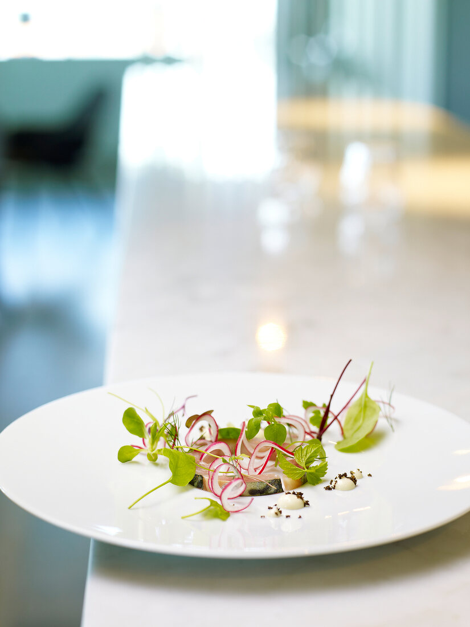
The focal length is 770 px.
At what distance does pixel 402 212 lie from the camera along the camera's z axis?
155 centimetres

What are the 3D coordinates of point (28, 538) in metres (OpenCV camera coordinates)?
(-0.33, 0.35, 1.22)

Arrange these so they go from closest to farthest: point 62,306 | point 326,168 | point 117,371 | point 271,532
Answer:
1. point 271,532
2. point 117,371
3. point 326,168
4. point 62,306

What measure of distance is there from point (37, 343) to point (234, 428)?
166 centimetres

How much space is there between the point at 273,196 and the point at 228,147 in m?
0.83

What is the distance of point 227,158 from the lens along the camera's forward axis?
2219 millimetres

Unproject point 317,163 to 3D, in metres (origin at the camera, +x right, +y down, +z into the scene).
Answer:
(0.23, -0.41, 2.11)

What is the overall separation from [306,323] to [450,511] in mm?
524

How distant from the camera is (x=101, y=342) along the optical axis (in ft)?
7.00

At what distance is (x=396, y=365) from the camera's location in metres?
0.80

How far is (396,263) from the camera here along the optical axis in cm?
121

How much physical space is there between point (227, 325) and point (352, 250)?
0.44 meters

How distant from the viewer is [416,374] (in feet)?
2.54

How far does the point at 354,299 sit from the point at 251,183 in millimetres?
858

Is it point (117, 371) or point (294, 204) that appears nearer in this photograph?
point (117, 371)

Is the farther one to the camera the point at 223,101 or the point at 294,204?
the point at 223,101

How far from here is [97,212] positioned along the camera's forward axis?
4.57 metres

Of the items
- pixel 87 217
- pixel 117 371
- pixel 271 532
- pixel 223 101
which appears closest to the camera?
pixel 271 532

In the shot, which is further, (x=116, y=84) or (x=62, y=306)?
(x=116, y=84)

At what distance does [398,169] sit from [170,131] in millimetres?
1041

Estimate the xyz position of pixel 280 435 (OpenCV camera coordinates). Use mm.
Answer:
(29, 77, 488)

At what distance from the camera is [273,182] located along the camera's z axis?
1635 millimetres

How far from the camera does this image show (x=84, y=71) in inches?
254
